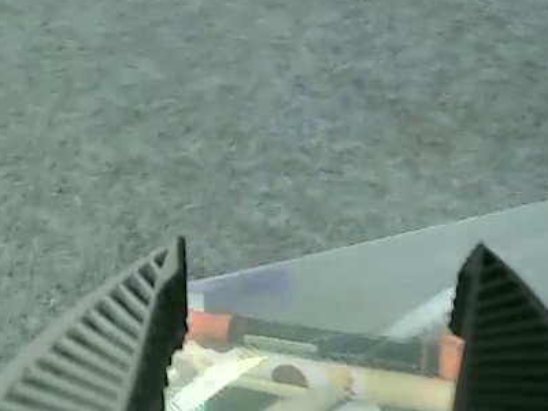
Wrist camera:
Compute the depth of the spot at pixel (x=150, y=330) in camera coordinates. Report lengths in cm.
10.2
Which object, the spot at pixel (x=519, y=0) or the spot at pixel (x=310, y=217), has more distance to the camera?
spot at pixel (x=519, y=0)
nearer the camera? the spot at pixel (x=56, y=399) or the spot at pixel (x=200, y=211)
spot at pixel (x=56, y=399)
How far is the spot at pixel (x=443, y=266) from me, looking through this camera in cm?
29.5
Any idea how far the spot at pixel (x=200, y=211) is from the spot at pixel (x=150, y=330) in cm?
20.1
How much distance lies between the spot at pixel (x=519, y=0) and the spot at pixel (x=56, y=399), point to point in cm?
44.8
What's the range from the camera to the spot at pixel (x=187, y=196) in cm?
30.7
